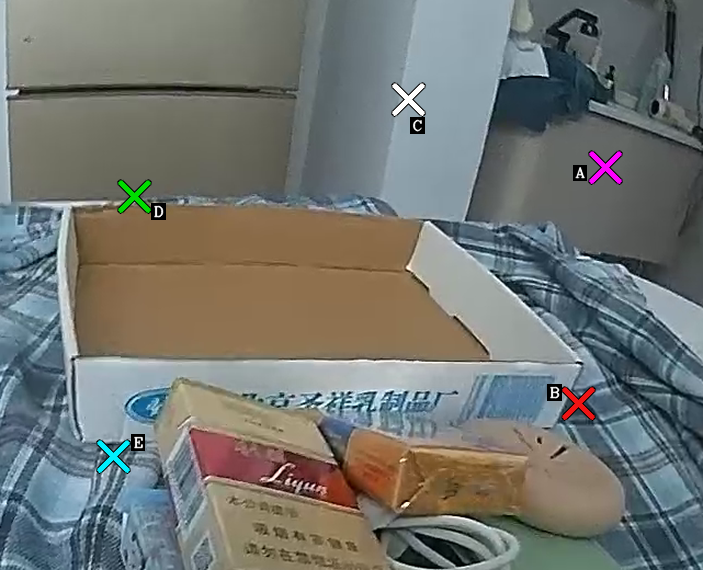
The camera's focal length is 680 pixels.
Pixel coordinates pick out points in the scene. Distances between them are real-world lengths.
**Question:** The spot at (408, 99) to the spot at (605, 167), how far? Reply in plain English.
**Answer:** Roughly 58.5 cm in a straight line.

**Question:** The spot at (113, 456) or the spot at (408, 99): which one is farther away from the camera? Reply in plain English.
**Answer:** Looks like the spot at (408, 99).

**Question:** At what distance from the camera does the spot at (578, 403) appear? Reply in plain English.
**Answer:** The spot at (578, 403) sits about 37.3 cm away.

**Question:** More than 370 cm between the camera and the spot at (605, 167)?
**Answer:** Nope.

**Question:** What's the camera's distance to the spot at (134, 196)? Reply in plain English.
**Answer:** Roughly 120.5 cm from the viewpoint.

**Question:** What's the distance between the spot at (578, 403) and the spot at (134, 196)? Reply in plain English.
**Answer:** It comes to 101.2 cm.

